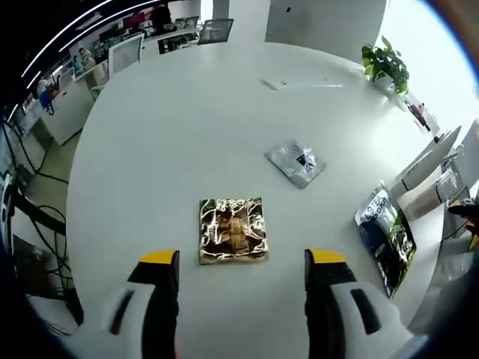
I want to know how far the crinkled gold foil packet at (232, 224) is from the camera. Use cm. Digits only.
14.5
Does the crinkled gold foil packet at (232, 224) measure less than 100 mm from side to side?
Yes
